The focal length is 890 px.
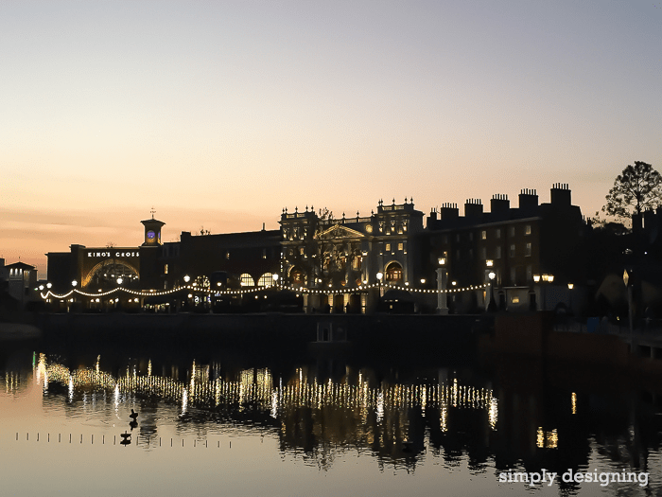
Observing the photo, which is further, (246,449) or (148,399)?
(148,399)

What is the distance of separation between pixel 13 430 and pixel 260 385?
759 inches

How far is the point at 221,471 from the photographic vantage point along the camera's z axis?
103 feet

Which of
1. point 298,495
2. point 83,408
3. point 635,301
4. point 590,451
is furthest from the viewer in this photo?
point 635,301

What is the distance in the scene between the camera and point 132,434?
126ft

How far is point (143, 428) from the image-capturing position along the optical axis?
39938 millimetres

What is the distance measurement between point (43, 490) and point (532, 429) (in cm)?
2064

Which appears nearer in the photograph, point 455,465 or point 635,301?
point 455,465

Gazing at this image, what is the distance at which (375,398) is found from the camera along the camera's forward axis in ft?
166

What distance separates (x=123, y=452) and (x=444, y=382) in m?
27.4

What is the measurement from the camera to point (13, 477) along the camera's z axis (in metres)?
31.0

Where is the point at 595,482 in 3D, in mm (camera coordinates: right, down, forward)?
(8638, 7633, 29156)

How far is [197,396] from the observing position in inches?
2031

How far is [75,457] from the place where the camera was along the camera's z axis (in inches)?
1328

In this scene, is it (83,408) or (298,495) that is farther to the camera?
(83,408)

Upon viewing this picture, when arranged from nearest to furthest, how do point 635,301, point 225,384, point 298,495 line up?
point 298,495 < point 225,384 < point 635,301

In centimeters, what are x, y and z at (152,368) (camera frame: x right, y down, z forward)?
(-1406, 947, 7038)

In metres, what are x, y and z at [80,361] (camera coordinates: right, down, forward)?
(-22.22, 10.00, 79.25)

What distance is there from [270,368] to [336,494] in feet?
132

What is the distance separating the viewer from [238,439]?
122ft

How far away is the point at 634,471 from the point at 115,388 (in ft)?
115

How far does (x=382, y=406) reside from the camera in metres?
46.9

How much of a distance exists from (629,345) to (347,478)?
2875 centimetres
